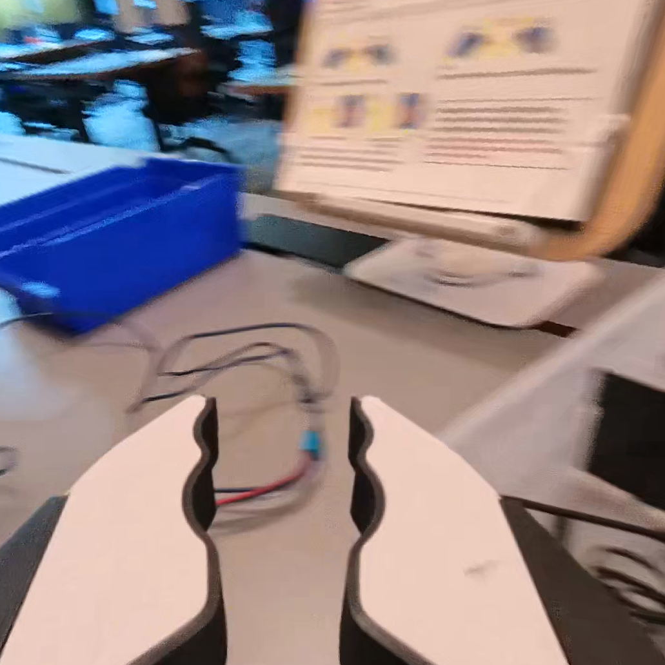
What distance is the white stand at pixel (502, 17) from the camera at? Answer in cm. 46.0
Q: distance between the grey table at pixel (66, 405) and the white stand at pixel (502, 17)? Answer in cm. 46.9
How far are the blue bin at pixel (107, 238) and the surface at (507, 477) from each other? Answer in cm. 46.4
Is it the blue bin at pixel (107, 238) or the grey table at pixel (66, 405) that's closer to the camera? grey table
